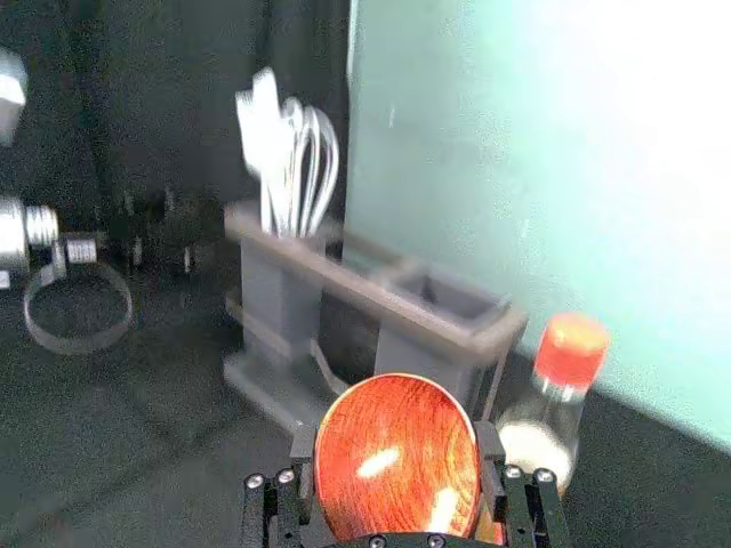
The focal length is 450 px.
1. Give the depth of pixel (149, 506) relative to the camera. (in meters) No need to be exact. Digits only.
0.30
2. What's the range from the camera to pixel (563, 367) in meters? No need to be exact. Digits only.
0.23
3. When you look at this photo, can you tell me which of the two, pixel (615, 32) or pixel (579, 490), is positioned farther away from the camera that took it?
pixel (615, 32)
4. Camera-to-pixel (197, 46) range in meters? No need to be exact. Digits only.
0.79
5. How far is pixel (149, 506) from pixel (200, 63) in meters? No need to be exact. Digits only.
0.75
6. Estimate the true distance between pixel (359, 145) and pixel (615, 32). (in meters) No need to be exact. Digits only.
0.52
